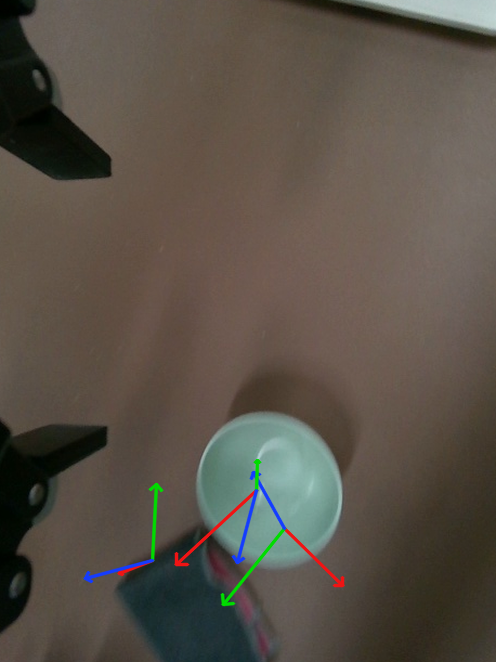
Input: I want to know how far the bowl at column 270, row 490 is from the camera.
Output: About 0.373 m.
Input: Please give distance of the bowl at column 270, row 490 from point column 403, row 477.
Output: About 0.116 m.
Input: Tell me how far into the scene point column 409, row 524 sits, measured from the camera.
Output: About 0.355 m.
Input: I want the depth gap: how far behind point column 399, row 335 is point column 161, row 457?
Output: About 0.061 m.
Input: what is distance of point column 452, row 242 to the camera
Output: About 0.345 m.
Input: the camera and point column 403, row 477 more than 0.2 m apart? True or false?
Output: True.
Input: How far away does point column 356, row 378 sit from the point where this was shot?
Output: About 0.366 m.
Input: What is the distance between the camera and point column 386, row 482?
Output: About 0.359 m.
